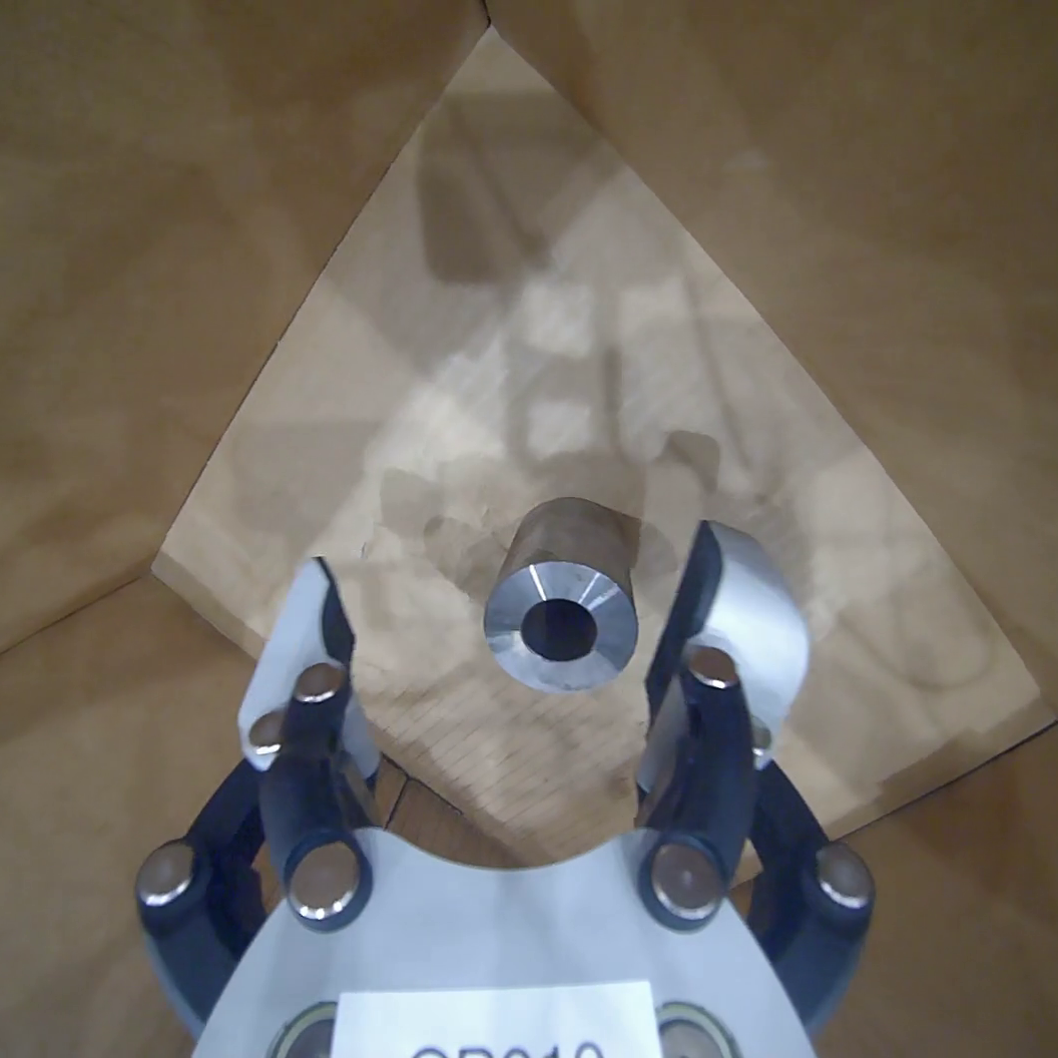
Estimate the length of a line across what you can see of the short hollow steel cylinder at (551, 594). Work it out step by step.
Actual size ~ 3.4 cm
Edge pixels: (490, 594), (631, 594)
Size in the image = 631 - 490 = 141 px
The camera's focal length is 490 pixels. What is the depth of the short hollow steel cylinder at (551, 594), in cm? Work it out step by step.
Depth = focal length * actual size / size in the image = 490 * 3.4 / 141 = 11.8 cm
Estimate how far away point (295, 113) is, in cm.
8.9
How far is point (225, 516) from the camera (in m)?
0.179
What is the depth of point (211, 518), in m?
0.181
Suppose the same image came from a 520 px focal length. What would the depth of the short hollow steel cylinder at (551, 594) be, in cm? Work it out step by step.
Depth = focal length * actual size / size in the image = 520 * 3.4 / 141 = 12.5 cm
